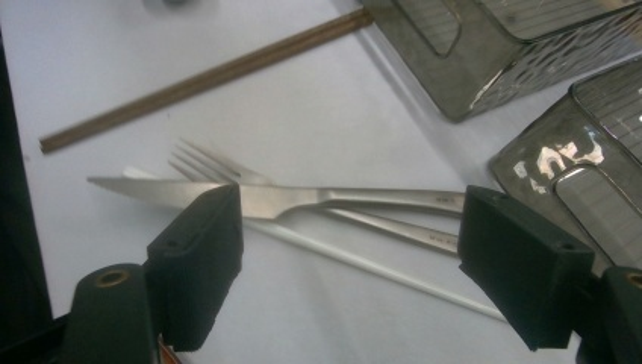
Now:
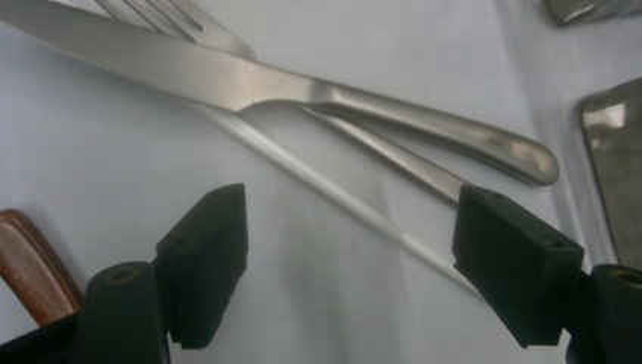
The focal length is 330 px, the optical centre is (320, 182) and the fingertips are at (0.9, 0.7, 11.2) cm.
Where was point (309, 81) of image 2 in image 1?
[314, 190]
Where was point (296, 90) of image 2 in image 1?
[307, 197]
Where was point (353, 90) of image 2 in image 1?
[342, 189]
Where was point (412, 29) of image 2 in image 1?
[368, 146]
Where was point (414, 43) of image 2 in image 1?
[371, 154]
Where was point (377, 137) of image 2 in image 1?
[366, 214]
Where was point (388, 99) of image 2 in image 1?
[365, 189]
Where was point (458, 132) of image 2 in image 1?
[416, 199]
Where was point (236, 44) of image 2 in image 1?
[262, 179]
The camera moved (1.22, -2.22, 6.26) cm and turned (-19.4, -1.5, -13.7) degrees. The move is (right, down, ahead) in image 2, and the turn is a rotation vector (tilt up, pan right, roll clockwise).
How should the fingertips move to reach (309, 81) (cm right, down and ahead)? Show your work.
Match in image 1: (314, 190)
Lens distortion: small
Without the rotation = (314, 190) rotated by (19.4, 1.5, 13.7) degrees = (335, 75)
Shift in x = 335 − 309 = 26 px
Pixels from centre = 335 − 320 = 15 px
Depth = (focal length × move right − pixels from centre × move ahead) ÷ shift = (330 × 1.22 − 15 × 6.26) ÷ 26 = (402.6 − 93.9) ÷ 26 = 308.7 ÷ 26 = 11.9 cm
Right of the camera = (x − centre x) × depth ÷ focal length = (309 − 320) × 11.9 ÷ 330 = -0.4 cm
Down from the camera = (y − centre y) × depth ÷ focal length = (81 − 182) × 11.9 ÷ 330 = -3.6 cm
From the fingertips = (right, down, depth) − fingertips = (-0.4, -3.6, 11.9) − (0.9, 0.7, 11.2) = (-1.3, -4.3, 0.7) cm
If I closed now, would that point be between the fingertips? no
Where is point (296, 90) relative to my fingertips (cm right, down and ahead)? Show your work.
Match in image 1: (307, 197)
Lens distortion: small
Without the rotation = (307, 197) rotated by (19.4, 1.5, 13.7) degrees = (326, 81)
Shift in x = 326 − 296 = 30 px
Pixels from centre = 326 − 320 = 6 px
Depth = (focal length × move right − pixels from centre × move ahead) ÷ shift = (330 × 1.22 − 6 × 6.26) ÷ 30 = (402.6 − 37.56) ÷ 30 = 365.04 ÷ 30 = 12.2 cm
Right of the camera = (x − centre x) × depth ÷ focal length = (296 − 320) × 12.2 ÷ 330 = -0.9 cm
Down from the camera = (y − centre y) × depth ÷ focal length = (90 − 182) × 12.2 ÷ 330 = -3.4 cm
From the fingertips = (right, down, depth) − fingertips = (-0.9, -3.4, 12.2) − (0.9, 0.7, 11.2) = (-1.8, -4.1, 1.0) cm
If I closed now, would that point be between the fingertips? no
